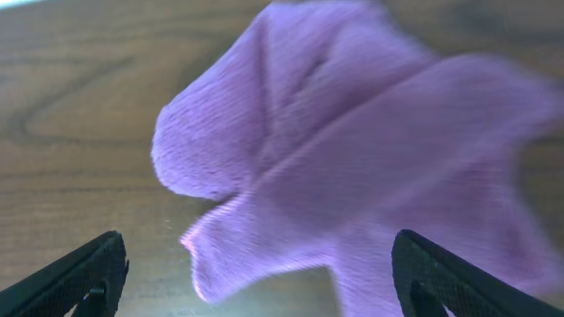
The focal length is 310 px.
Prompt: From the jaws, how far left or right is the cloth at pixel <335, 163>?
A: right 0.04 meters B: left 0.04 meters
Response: A

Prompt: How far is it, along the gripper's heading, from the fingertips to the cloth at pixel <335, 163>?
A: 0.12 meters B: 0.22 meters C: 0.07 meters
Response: C

